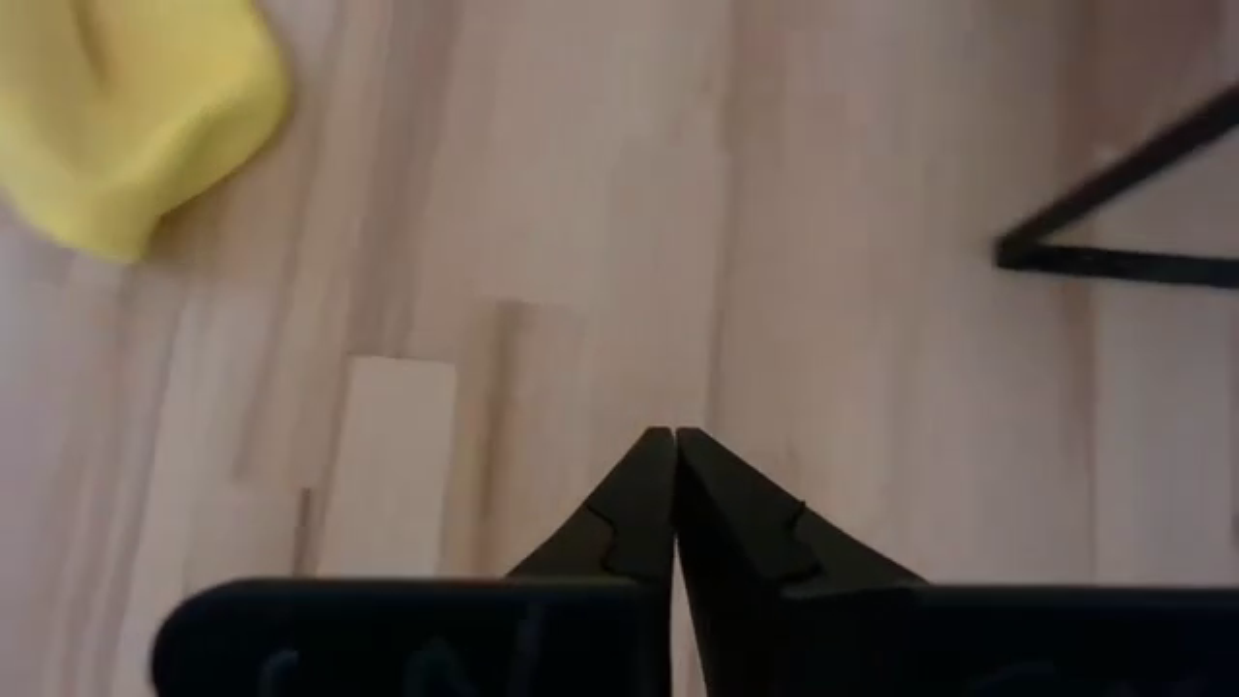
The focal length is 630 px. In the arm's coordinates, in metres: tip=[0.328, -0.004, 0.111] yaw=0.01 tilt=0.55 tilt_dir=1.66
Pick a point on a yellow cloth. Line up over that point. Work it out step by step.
Yellow cloth: at (144, 80)
Where the gripper would land: (670, 475)
Gap right in the image ≈ -0.193 m
Gap up in the image ≈ 0.143 m
Image right, in the arm's axes = (cos(yaw), sin(yaw)) = (cos(0.01), sin(0.01)) = (1.000, 0.010)
Image up, in the arm's axes = (-sin(yaw), cos(yaw)) = (-0.010, 1.000)
Move = gap right · image right + gap up · image up = -0.193 · (1.000, 0.010) + 0.143 · (-0.010, 1.000) = (-0.194, 0.141) m
New position = tip + move = (0.328, -0.004) + (-0.194, 0.141) = (0.134, 0.137) m
Length of the move = √((-0.194)² + 0.141²) = 0.240 m
Lined up before the move (within 0.02 m)? 0.240 ≥ 0.02, so no
